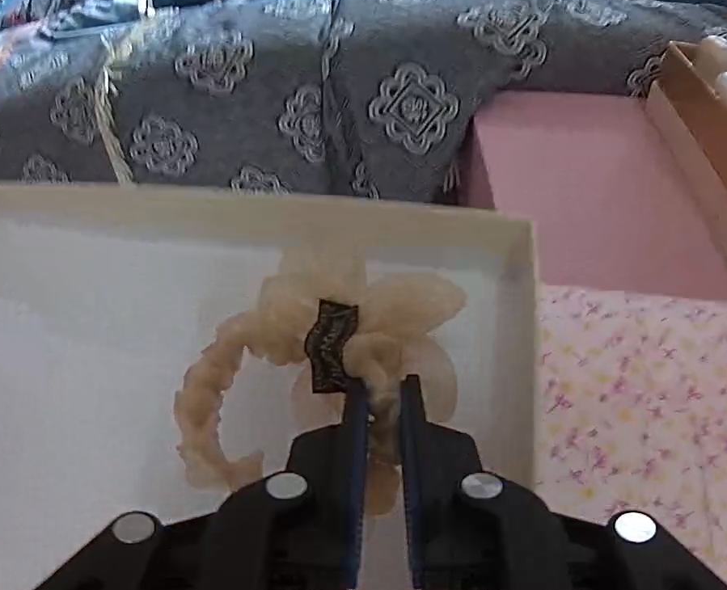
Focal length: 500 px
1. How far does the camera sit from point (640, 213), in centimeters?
32.7 cm
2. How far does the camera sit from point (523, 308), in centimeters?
16.0 cm
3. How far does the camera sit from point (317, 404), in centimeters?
12.5 cm
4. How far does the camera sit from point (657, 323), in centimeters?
17.7 cm
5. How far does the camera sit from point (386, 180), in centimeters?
47.2 cm
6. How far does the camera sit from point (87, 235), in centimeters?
22.5 cm
